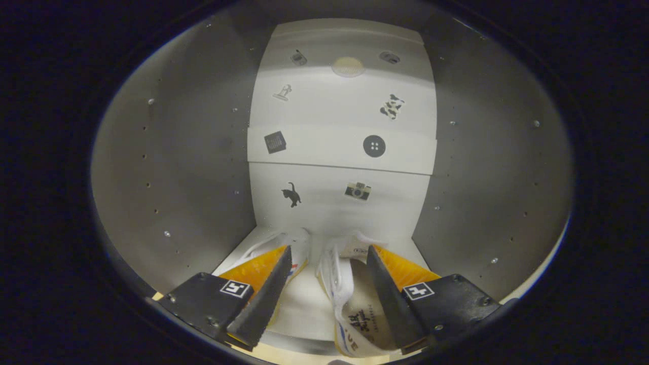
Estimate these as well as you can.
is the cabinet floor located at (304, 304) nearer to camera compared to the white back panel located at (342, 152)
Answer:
Yes
